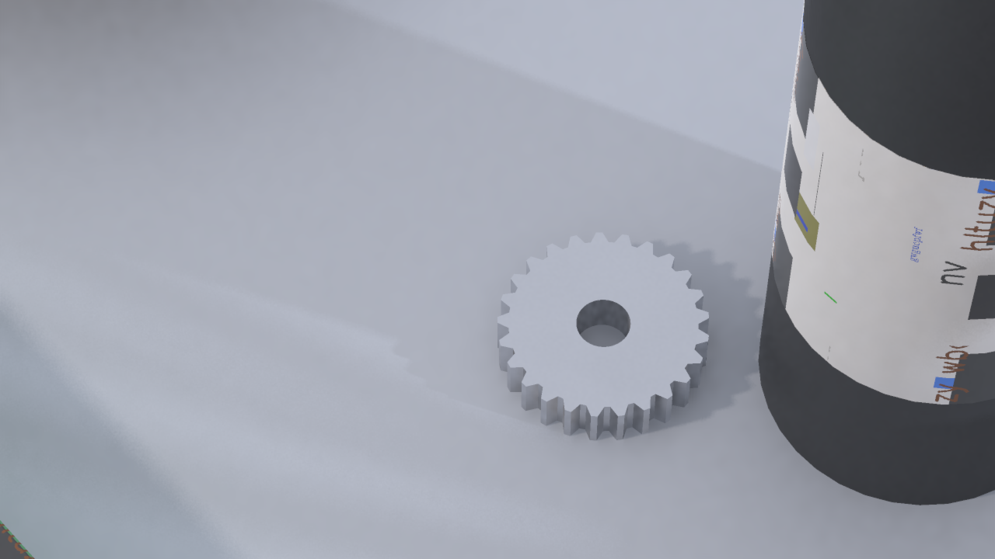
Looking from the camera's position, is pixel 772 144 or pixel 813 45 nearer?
pixel 813 45

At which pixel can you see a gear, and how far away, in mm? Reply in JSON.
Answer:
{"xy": [585, 369], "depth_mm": 655}

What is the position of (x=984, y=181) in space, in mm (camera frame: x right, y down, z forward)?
(77, -16, 553)

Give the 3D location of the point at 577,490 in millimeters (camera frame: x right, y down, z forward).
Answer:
(15, 40, 653)

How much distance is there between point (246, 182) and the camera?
0.687 meters

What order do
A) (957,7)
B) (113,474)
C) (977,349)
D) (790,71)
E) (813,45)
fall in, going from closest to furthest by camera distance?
(957,7), (813,45), (977,349), (113,474), (790,71)

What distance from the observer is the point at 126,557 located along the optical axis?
25.44 inches

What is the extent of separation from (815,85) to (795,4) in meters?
0.147

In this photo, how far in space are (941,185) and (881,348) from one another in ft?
0.187

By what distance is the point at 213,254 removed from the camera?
0.679 metres

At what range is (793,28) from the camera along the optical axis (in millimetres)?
706

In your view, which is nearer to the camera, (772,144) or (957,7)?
(957,7)

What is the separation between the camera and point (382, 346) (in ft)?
2.194

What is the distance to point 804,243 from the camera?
60.1cm

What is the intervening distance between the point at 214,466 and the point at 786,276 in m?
0.116

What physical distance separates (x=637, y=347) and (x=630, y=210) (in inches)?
1.48

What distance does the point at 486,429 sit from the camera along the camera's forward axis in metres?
0.660

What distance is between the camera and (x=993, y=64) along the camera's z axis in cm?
52.8
